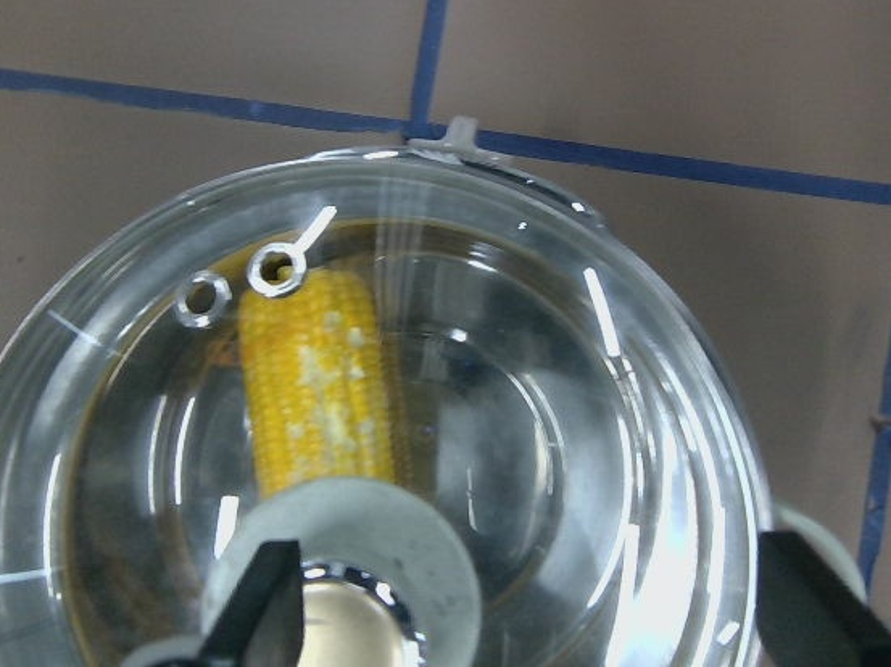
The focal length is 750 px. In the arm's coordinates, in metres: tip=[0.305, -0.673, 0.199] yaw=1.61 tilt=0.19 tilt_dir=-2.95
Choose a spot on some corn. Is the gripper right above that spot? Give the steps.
Corn: pixel (310, 343)
Going straight down, the gripper lands at: (510, 442)
Offset right in the image ≈ -0.070 m
Offset up in the image ≈ 0.044 m
Image right, in the arm's axes = (cos(yaw), sin(yaw)) = (cos(1.61), sin(1.61)) = (-0.039, 0.999)
Image up, in the arm's axes = (-sin(yaw), cos(yaw)) = (-0.999, -0.039)
Move = offset right · image right + offset up · image up = -0.070 · (-0.039, 0.999) + 0.044 · (-0.999, -0.039) = (-0.041, -0.072) m
Goal = tip + move = (0.305, -0.673) + (-0.041, -0.072) = (0.264, -0.745) m
Distance to move = √((-0.041)² + (-0.072)²) = 0.083 m
Lined up (within 0.02 m)? 0.083 ≥ 0.02, so no
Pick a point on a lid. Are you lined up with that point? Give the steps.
Lid: pixel (418, 319)
Going straight down, the gripper lands at: (510, 442)
Offset right in the image ≈ -0.038 m
Offset up in the image ≈ 0.053 m
Image right, in the arm's axes = (cos(yaw), sin(yaw)) = (cos(1.61), sin(1.61)) = (-0.039, 0.999)
Image up, in the arm's axes = (-sin(yaw), cos(yaw)) = (-0.999, -0.039)
Move = offset right · image right + offset up · image up = -0.038 · (-0.039, 0.999) + 0.053 · (-0.999, -0.039) = (-0.051, -0.040) m
Goal = tip + move = (0.305, -0.673) + (-0.051, -0.040) = (0.254, -0.713) m
Distance to move = √((-0.051)² + (-0.040)²) = 0.065 m
Lined up (within 0.02 m)? 0.065 ≥ 0.02, so no
